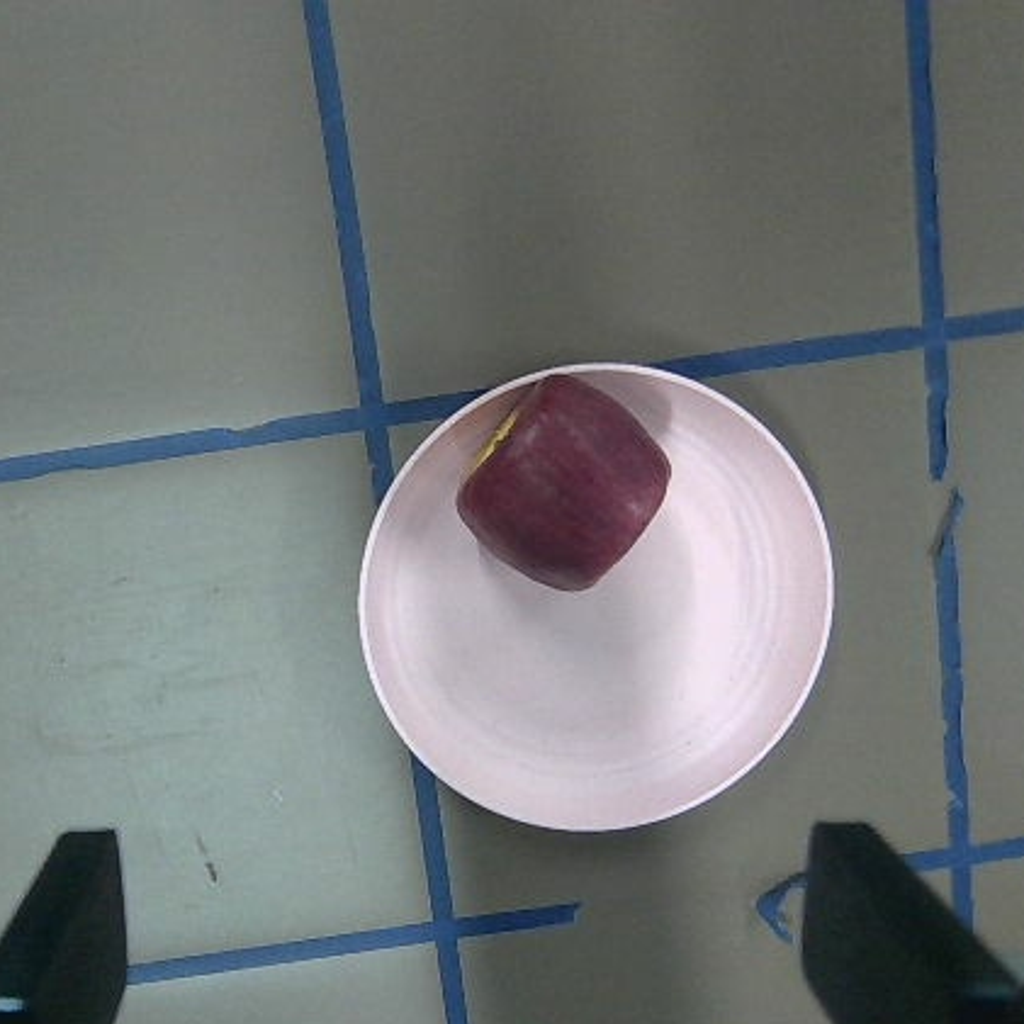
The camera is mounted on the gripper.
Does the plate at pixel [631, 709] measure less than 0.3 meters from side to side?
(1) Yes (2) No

(1) Yes

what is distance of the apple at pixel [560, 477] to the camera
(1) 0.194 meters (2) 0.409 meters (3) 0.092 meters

(2) 0.409 meters

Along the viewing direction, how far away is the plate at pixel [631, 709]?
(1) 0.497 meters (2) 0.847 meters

(1) 0.497 meters

